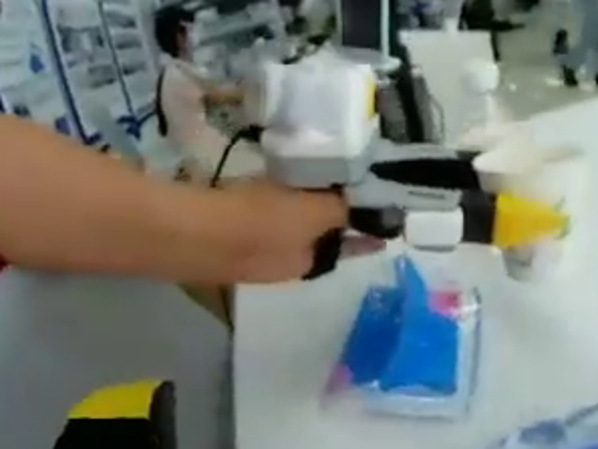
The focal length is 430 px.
The distance from the camera to the blue packet at (x=403, y=341) comes out to 283 mm.
The blue packet at (x=403, y=341) and the surface at (x=564, y=45) are 5267 mm apart.
Between the surface at (x=220, y=69) and the surface at (x=534, y=248), the lens is nearest to the surface at (x=534, y=248).
The cup at (x=534, y=190) lies at roughly 220 mm from the camera.
From where the picture was taken, the surface at (x=572, y=294) is about 290 mm away.
The distance between the lens and the surface at (x=564, y=45) is 4010 mm.
The surface at (x=468, y=367) appears at a camera distance of 269 mm.
The distance from the camera to the surface at (x=514, y=9) comes out to 4370 mm.
